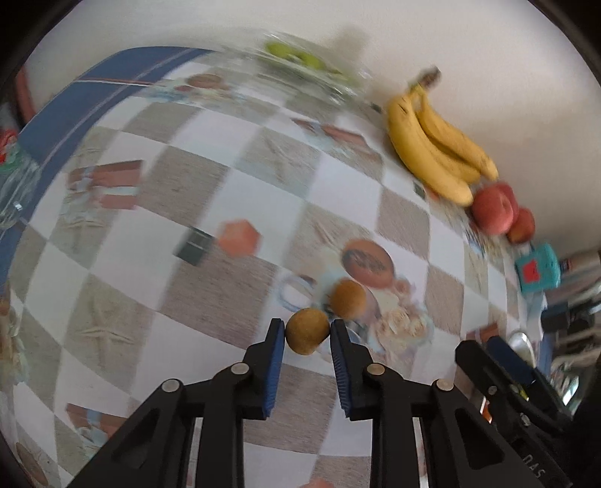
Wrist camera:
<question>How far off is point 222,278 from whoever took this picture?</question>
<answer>14.4 cm.</answer>
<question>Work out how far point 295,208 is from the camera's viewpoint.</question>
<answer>17.7 cm.</answer>
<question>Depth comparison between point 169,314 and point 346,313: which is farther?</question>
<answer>Point 346,313.</answer>
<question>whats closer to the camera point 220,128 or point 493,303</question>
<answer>Point 220,128.</answer>
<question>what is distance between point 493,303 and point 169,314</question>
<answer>35.8 cm.</answer>
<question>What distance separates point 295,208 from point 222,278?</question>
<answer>7.8 cm.</answer>
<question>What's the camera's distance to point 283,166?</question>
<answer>18.6 cm.</answer>
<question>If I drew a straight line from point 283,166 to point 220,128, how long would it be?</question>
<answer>7.3 cm.</answer>
